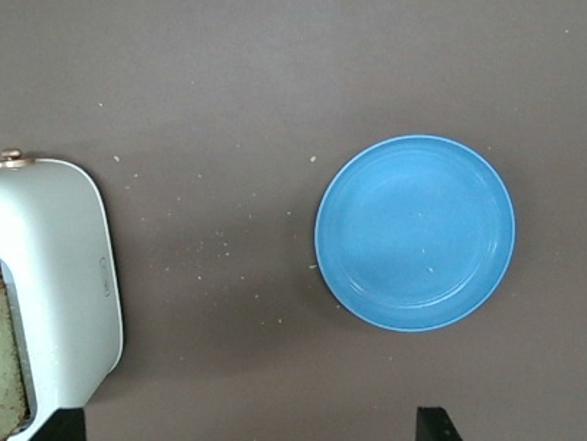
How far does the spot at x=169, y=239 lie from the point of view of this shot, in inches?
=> 22 in
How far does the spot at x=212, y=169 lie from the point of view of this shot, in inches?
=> 22 in
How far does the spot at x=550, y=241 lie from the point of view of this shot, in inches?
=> 23 in
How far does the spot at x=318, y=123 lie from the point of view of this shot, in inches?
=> 22 in
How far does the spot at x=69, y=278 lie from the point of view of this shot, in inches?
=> 18 in
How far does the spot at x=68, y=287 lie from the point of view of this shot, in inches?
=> 18 in
